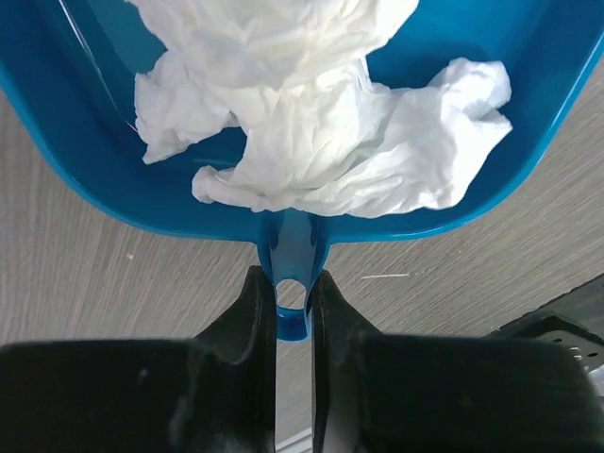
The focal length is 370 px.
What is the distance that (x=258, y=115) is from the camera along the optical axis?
7.6 cm

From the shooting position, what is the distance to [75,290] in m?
0.192

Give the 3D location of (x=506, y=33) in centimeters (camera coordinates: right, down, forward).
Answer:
(5.1, -4.9, 9.2)

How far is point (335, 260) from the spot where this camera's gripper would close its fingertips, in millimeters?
36

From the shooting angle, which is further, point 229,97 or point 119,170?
point 119,170

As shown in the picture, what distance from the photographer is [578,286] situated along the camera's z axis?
20.2 centimetres

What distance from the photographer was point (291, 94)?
0.075m

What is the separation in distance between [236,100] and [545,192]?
13.7cm

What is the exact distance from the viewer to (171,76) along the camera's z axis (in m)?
0.079

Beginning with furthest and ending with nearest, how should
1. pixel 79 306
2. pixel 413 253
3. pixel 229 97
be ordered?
1. pixel 79 306
2. pixel 413 253
3. pixel 229 97

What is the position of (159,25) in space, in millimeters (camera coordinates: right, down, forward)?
(-27, -39, 70)

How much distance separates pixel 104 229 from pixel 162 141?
0.307 feet

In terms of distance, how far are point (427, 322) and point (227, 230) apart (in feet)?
0.544

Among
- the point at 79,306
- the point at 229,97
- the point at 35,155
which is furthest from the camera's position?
the point at 79,306

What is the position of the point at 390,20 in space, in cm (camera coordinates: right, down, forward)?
(1.7, -4.0, 7.0)

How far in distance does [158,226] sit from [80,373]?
7.2cm

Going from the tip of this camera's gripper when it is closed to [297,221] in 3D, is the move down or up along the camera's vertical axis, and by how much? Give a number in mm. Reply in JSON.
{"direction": "up", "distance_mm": 20}

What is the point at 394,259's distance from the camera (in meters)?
0.180

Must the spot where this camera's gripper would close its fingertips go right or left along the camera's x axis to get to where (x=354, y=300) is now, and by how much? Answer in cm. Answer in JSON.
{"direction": "right", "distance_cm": 3.2}

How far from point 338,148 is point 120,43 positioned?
6.3 cm

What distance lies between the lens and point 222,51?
7.0 centimetres

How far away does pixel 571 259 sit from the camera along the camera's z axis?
0.184 metres

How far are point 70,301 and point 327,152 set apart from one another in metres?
0.186

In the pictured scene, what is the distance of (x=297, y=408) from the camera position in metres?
0.332

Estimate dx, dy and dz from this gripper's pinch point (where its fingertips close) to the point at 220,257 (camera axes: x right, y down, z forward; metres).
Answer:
(-0.036, -0.005, 0.027)

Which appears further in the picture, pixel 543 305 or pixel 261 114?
pixel 543 305

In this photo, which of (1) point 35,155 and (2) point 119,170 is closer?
(2) point 119,170
